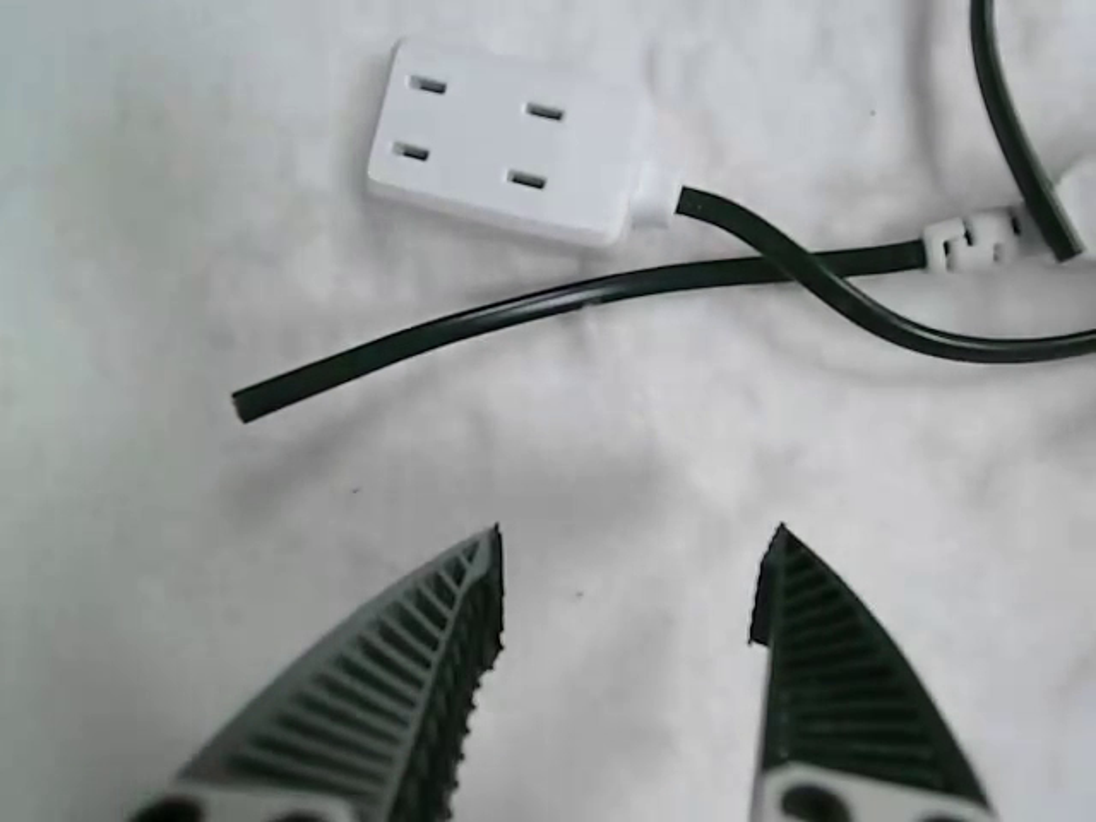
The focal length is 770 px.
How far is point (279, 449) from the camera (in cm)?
16.3
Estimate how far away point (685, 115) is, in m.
0.149
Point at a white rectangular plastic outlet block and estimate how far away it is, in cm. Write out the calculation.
Pixel: (516, 144)
Endpoints: (380, 112), (643, 174)
Apparent size = √((643 − 380)² + (174 − 112)²) = 270 px
Physical size ≈ 4.8 cm
Distance = focal length × physical size / apparent size = 770 × 4.8 / 270 = 13.7 cm
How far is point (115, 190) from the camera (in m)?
0.169
